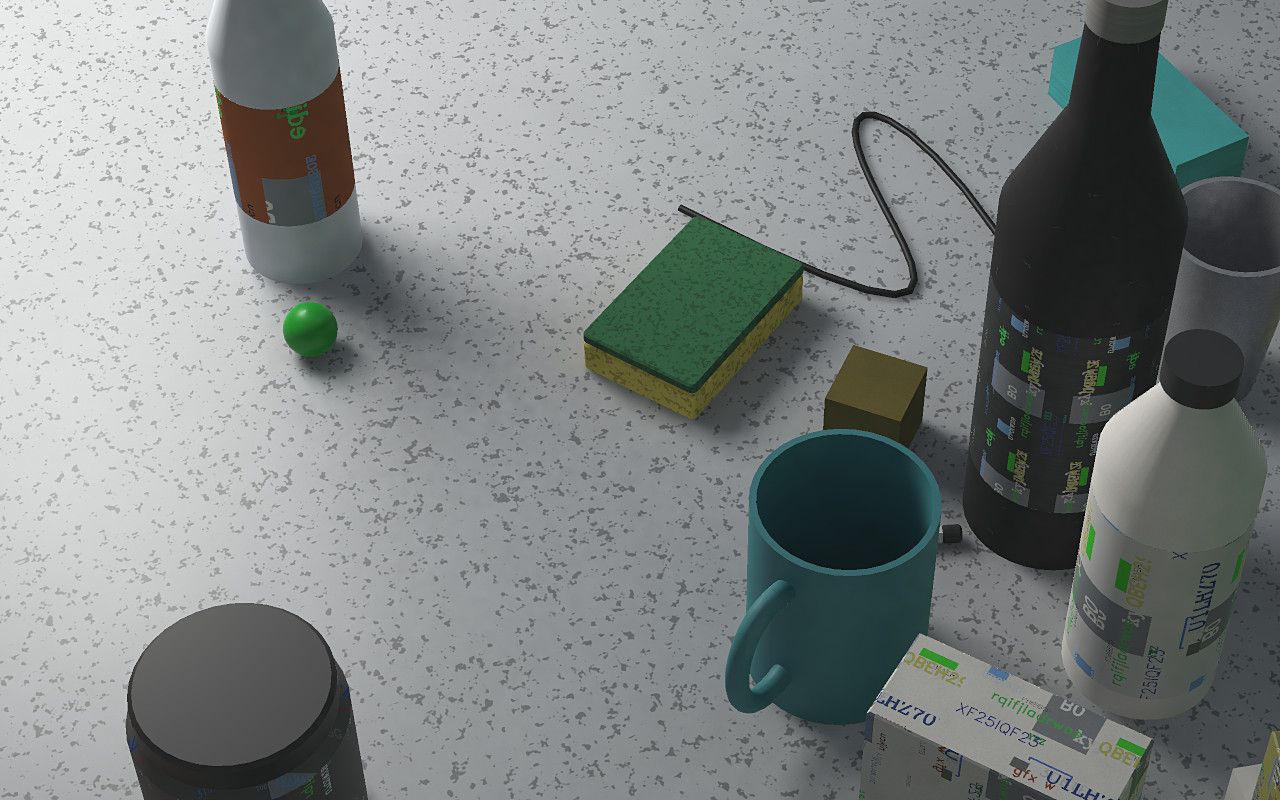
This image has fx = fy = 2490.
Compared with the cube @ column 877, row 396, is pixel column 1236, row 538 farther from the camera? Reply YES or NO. NO
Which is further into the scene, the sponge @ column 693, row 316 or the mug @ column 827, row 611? sponge
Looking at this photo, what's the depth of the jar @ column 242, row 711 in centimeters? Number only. 95.3
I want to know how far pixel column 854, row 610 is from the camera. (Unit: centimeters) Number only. 100.6
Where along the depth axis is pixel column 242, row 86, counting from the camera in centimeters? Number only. 115.8
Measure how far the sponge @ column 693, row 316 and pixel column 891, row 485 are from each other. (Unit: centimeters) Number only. 18.1
